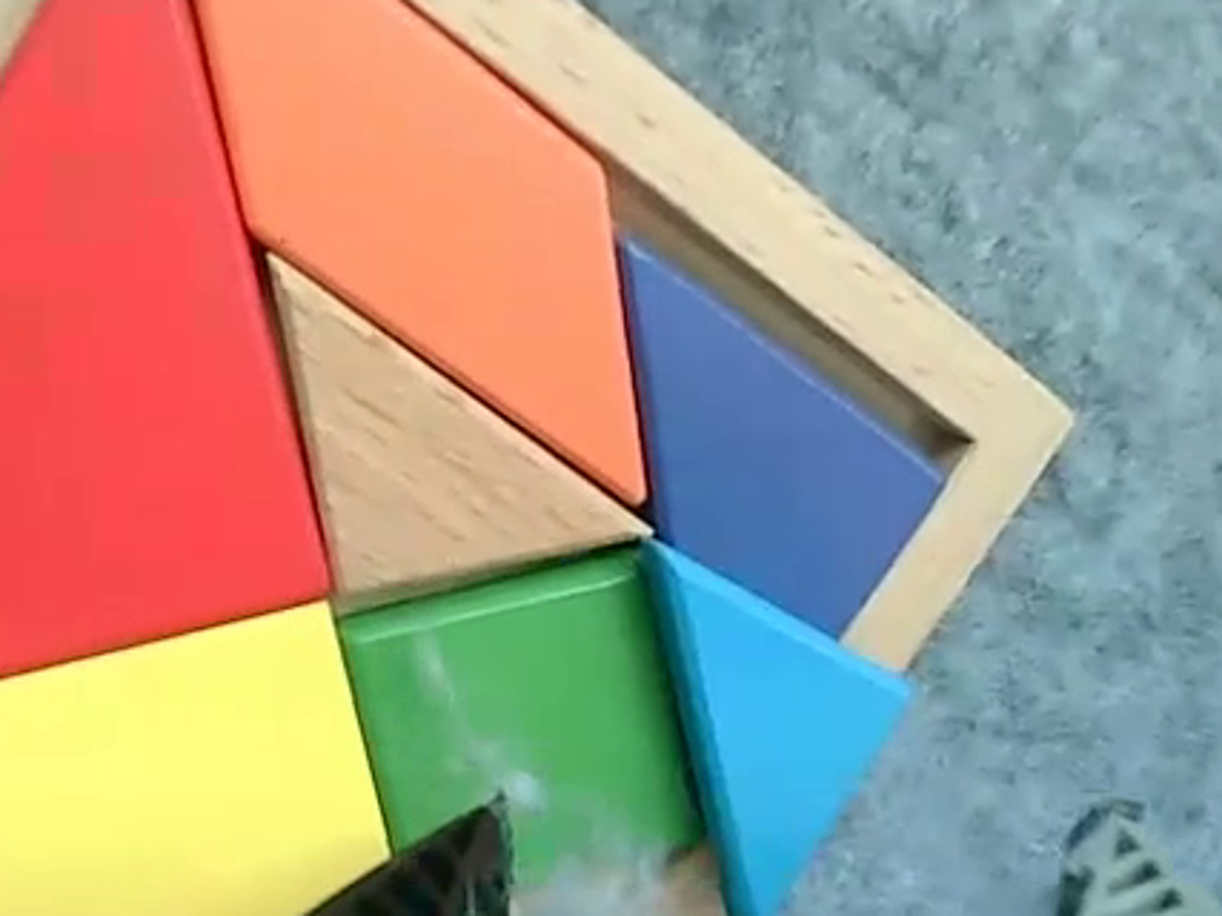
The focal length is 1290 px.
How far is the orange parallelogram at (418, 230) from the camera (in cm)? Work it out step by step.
True size ~ 2.6 cm
Endpoints: (358, 308), (522, 98)
Size in pixels = sqrt((522 - 358)**2 + (308 - 98)**2) = 266 px
Depth = focal length * true size / size in pixels = 1290 * 2.6 / 266 = 12.6 cm
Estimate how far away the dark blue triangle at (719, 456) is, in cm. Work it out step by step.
True size ~ 2.4 cm
Endpoints: (661, 540), (793, 353)
Size in pixels = sqrt((793 - 661)**2 + (540 - 353)**2) = 229 px
Depth = focal length * true size / size in pixels = 1290 * 2.4 / 229 = 13.5 cm
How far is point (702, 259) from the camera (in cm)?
13.7
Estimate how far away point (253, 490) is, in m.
0.127
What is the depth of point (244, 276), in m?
0.123
